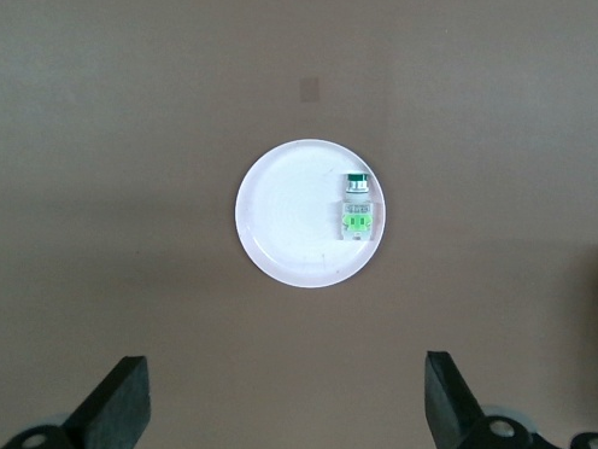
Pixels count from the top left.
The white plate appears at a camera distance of 0.587 metres.
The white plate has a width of 0.186 metres.
